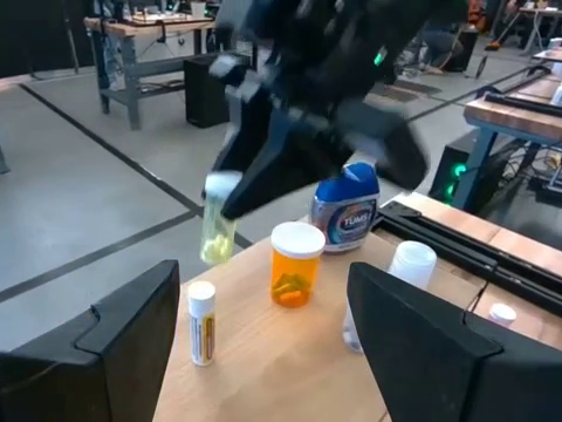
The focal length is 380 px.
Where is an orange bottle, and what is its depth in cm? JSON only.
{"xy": [294, 264], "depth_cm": 31.9}
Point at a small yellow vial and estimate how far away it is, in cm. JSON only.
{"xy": [218, 225], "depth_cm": 25.5}
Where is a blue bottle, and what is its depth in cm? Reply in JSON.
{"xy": [347, 211], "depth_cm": 37.7}
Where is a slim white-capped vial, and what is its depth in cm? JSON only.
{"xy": [200, 322], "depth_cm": 26.2}
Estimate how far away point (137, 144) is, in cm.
303.6
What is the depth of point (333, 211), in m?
0.376
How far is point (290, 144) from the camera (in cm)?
23.1
